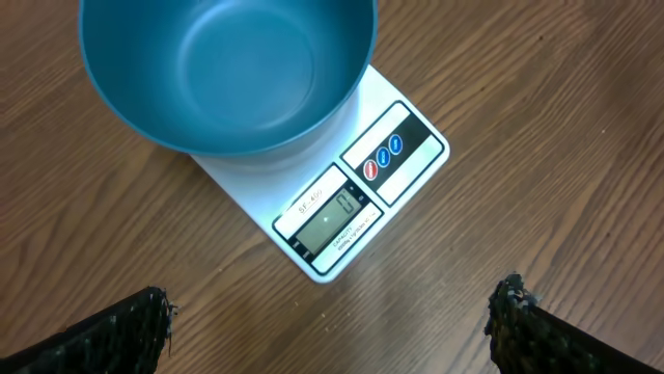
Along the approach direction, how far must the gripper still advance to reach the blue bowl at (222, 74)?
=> About 191 mm
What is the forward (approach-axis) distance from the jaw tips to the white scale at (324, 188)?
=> About 158 mm
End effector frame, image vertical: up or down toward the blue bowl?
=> Up
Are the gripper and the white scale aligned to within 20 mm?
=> No
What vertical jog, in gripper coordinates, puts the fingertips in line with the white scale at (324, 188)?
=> Down 41 mm
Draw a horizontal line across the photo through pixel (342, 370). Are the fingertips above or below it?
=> Above
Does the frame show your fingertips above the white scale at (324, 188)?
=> No
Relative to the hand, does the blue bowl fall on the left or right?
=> Left
